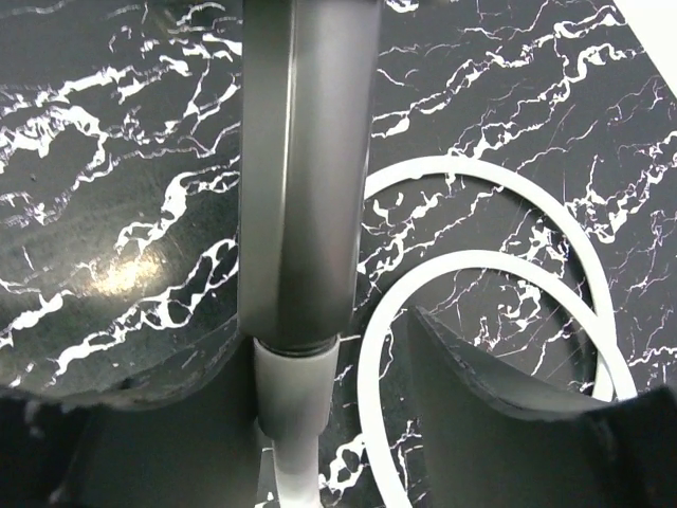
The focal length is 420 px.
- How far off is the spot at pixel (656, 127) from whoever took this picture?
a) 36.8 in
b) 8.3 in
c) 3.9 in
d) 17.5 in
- d
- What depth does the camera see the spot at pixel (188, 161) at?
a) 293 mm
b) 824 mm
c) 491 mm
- a
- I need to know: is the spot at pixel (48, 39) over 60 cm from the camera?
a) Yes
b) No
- b
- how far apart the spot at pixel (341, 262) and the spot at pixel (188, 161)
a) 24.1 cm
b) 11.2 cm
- a
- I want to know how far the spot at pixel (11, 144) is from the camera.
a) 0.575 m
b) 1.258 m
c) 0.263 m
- c
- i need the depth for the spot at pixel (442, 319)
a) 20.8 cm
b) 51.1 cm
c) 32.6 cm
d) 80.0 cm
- c
